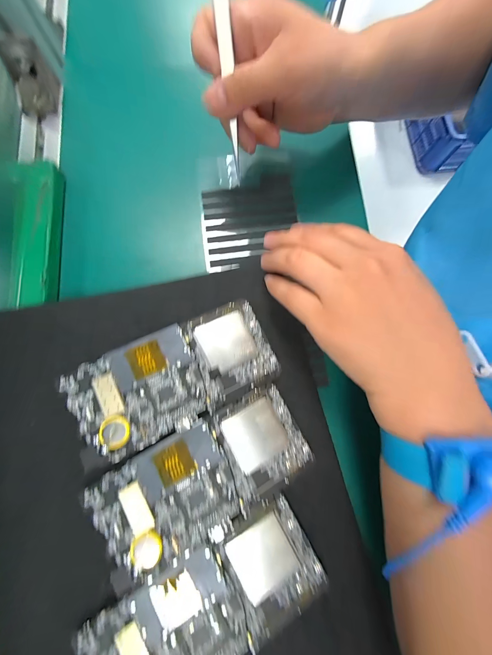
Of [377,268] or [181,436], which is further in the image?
[181,436]

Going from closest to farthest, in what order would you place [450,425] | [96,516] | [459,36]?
[450,425] → [96,516] → [459,36]

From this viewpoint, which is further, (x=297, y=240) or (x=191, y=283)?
(x=191, y=283)

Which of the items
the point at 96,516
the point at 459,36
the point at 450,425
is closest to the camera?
the point at 450,425

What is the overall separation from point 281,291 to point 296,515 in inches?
6.63

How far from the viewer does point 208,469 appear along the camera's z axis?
7.20 inches

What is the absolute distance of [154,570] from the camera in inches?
6.56

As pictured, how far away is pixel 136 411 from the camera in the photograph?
186mm

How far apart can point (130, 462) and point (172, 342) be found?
0.09 m

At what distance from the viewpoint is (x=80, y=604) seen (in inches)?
6.41

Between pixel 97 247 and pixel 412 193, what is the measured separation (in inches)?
51.06

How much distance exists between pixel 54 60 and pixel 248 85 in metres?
0.24

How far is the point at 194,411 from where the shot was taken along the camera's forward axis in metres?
0.19

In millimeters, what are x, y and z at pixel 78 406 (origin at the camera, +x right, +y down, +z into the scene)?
(-122, 57, 181)

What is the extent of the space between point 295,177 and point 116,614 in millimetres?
376

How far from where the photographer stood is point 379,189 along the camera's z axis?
1.13 m

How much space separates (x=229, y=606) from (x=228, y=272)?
0.815 ft

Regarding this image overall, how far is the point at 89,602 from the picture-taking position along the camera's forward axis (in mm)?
164

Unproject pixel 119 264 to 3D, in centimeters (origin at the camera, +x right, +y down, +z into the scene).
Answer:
(-40.3, -20.0, 79.6)

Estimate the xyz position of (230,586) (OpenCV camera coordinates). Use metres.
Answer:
(-0.011, 0.177, 0.171)

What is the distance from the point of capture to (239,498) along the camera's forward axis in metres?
0.18

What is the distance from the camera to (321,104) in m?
0.19

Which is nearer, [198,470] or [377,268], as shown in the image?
[377,268]
